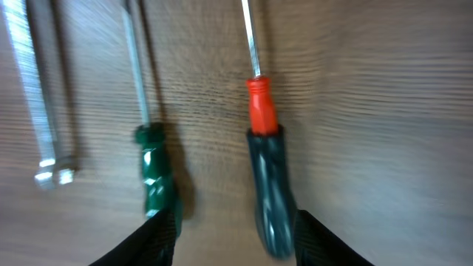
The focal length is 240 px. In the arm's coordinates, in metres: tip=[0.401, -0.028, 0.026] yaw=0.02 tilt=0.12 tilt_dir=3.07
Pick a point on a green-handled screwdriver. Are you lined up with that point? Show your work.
Green-handled screwdriver: at (163, 199)
Spot straight below the gripper: (242, 167)
Gap right in the picture ≈ -0.040 m
Gap up in the picture ≈ -0.014 m
Picture right, in the arm's axes = (cos(yaw), sin(yaw)) = (cos(0.02), sin(0.02)) = (1.000, 0.020)
Picture up, in the arm's axes = (-sin(yaw), cos(yaw)) = (-0.020, 1.000)
Move = gap right × picture right + gap up × picture up = -0.040 × (1.000, 0.020) + (-0.014) × (-0.020, 1.000) = (-0.040, -0.015) m
Goal = tip + move = (0.401, -0.028) + (-0.040, -0.015) = (0.361, -0.043) m
Length of the move = √((-0.040)² + (-0.015)²) = 0.043 m
Lined up (within 0.02 m)? 0.043 ≥ 0.02, so no
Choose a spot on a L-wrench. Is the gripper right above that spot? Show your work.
L-wrench: at (55, 174)
Spot straight below the gripper: (242, 167)
Gap right in the picture ≈ -0.114 m
Gap up in the picture ≈ -0.013 m
Picture right, in the arm's axes = (cos(yaw), sin(yaw)) = (cos(0.02), sin(0.02)) = (1.000, 0.020)
Picture up, in the arm's axes = (-sin(yaw), cos(yaw)) = (-0.020, 1.000)
Move = gap right × picture right + gap up × picture up = -0.114 × (1.000, 0.020) + (-0.013) × (-0.020, 1.000) = (-0.114, -0.015) m
Goal = tip + move = (0.401, -0.028) + (-0.114, -0.015) = (0.287, -0.043) m
Length of the move = √((-0.114)² + (-0.015)²) = 0.115 m
Lined up (within 0.02 m)? 0.115 ≥ 0.02, so no
